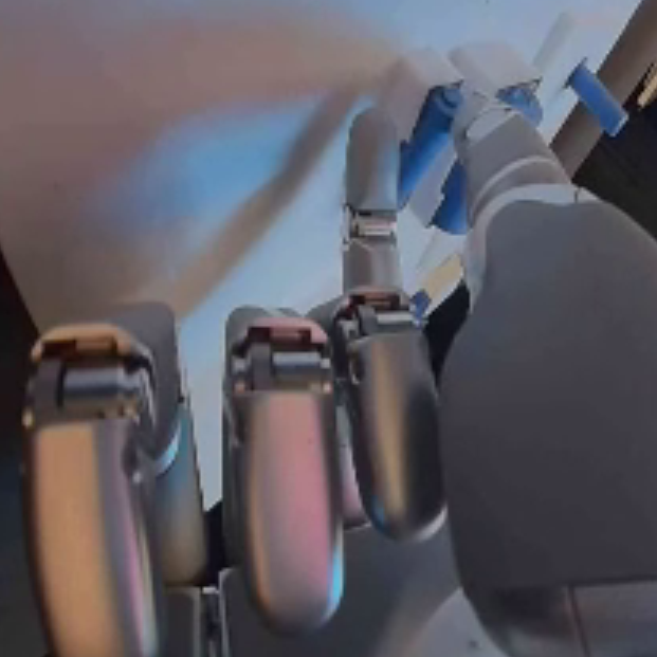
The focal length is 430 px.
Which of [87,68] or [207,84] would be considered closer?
[87,68]

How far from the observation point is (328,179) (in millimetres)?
144

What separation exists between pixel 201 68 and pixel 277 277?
9.1 centimetres

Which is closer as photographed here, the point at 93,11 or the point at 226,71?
the point at 93,11

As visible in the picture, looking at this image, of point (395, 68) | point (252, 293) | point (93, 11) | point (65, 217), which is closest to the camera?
point (93, 11)

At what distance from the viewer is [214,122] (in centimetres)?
9.5

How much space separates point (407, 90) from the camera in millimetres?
123

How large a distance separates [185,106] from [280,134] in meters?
0.033

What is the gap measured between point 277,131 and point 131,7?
0.172ft

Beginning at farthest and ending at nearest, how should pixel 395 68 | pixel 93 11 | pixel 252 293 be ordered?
pixel 252 293
pixel 395 68
pixel 93 11

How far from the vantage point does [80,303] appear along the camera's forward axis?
0.336 ft

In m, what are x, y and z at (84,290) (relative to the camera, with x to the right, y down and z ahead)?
(-0.062, -0.006, 0.100)

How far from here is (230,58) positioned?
8.5 centimetres

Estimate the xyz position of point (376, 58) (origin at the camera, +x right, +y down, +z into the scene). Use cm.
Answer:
(1.2, -6.3, 11.4)

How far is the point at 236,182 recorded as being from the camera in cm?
11.4

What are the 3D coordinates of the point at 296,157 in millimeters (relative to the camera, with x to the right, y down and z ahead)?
(-10, -40, 124)

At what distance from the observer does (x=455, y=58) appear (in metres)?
0.133

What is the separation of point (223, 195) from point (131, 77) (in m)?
0.043

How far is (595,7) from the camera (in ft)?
0.588

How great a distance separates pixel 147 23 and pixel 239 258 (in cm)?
7.8

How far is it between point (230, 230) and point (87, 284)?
43 millimetres

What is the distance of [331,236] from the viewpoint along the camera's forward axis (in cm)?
17.6
